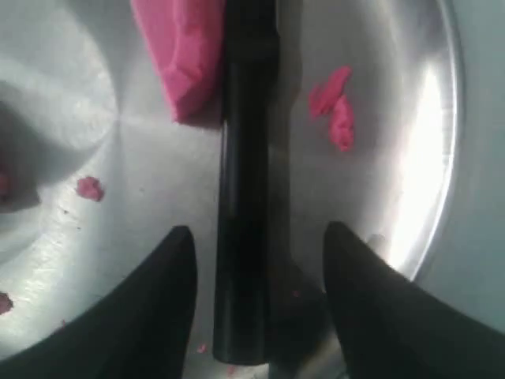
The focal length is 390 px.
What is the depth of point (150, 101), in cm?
16.5
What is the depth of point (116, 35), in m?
0.167
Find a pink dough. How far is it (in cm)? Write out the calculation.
Position in the image: (90, 189)
Edges: (77, 184), (103, 191)
Span in pixels = √((103 - 77)² + (191 - 184)²) = 27 px
Physical span ≈ 1.1 cm
Distance = focal length · physical span / span in pixels = 390 · 1.1 / 27 = 15.9 cm
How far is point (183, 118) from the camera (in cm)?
16.0
